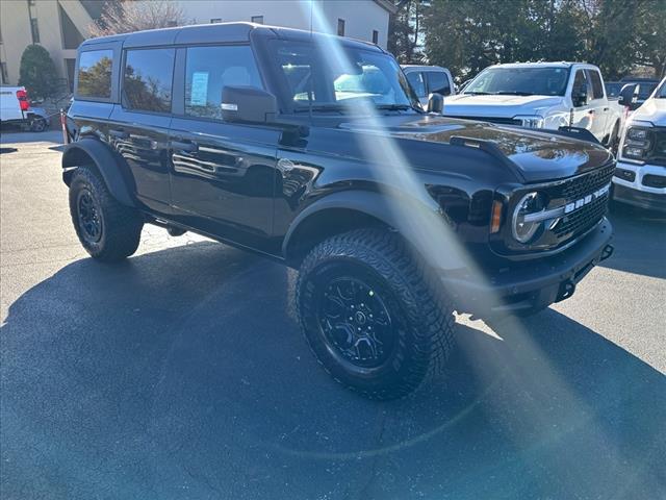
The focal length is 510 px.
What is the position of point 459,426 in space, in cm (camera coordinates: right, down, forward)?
(67, 94, 272)

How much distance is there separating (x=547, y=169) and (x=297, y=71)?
169 centimetres

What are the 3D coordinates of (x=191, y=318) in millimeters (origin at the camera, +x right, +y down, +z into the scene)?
(-1072, 518, 3896)

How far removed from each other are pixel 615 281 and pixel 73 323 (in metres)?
4.54

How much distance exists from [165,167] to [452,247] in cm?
246

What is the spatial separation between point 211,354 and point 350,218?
1326 millimetres

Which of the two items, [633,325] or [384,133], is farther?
[633,325]

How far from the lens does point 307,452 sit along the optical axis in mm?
2523

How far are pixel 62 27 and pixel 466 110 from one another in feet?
104

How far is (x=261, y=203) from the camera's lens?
329 centimetres

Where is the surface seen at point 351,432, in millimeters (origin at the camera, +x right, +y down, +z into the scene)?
(95, 954, 2678)

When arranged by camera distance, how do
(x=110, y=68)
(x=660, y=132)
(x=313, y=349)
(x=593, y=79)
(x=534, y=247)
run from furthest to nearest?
(x=593, y=79) > (x=660, y=132) > (x=110, y=68) > (x=313, y=349) > (x=534, y=247)

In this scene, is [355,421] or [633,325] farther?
[633,325]

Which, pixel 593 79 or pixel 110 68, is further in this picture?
pixel 593 79

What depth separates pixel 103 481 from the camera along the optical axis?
2324 millimetres

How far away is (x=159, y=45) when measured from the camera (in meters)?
3.99

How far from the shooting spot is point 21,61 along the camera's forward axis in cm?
2977

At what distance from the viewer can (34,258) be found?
16.8 ft

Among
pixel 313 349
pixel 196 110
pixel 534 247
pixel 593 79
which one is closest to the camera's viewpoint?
pixel 534 247

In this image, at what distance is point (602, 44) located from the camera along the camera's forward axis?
24.2 metres

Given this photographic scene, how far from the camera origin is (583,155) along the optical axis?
9.87 ft

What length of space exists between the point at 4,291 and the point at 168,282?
132 cm

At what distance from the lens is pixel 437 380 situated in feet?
10.2
